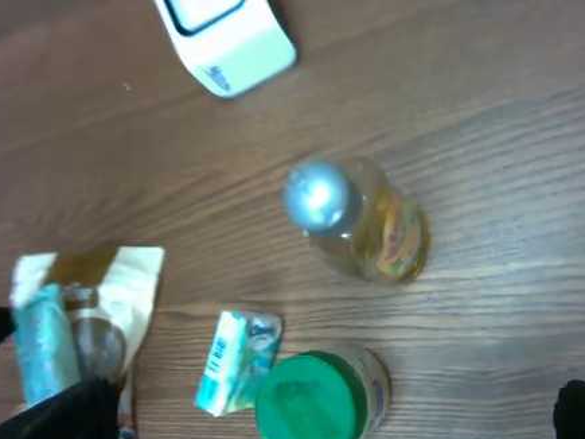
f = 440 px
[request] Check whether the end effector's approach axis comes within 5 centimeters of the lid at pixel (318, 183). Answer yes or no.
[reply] yes
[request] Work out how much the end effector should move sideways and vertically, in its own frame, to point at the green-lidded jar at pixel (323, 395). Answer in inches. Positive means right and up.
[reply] [-1, -5]
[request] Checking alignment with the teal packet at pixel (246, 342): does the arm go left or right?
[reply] left
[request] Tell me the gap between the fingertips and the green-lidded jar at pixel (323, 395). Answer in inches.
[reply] 7
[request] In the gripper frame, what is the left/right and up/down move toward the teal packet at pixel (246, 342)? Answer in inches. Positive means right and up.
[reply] [-3, -5]
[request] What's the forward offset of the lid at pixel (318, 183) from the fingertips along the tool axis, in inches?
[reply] 4
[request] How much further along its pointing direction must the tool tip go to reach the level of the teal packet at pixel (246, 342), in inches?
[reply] 7
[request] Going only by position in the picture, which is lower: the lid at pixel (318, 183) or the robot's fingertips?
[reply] the robot's fingertips
